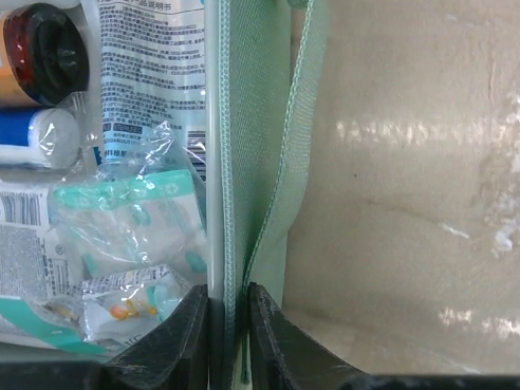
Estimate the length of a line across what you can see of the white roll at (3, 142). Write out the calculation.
Actual span ≈ 2.8 cm
Edges: (3, 110), (3, 167)
Span in the image = 167 - 110 = 57 px
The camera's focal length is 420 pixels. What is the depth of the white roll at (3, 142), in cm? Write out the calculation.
Distance from the camera = focal length × actual span / span in the image = 420 × 2.8 / 57 = 20.6 cm
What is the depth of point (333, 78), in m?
0.185
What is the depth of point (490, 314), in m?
0.176
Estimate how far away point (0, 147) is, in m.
0.201
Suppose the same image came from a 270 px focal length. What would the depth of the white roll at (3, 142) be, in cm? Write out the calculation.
Distance from the camera = focal length × actual span / span in the image = 270 × 2.8 / 57 = 13.3 cm
